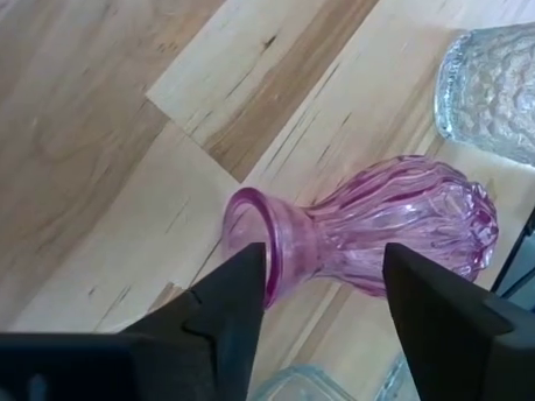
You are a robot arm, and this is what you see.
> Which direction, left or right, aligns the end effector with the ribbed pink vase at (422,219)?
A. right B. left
A. right
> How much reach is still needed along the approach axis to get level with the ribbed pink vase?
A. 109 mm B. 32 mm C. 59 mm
B. 32 mm
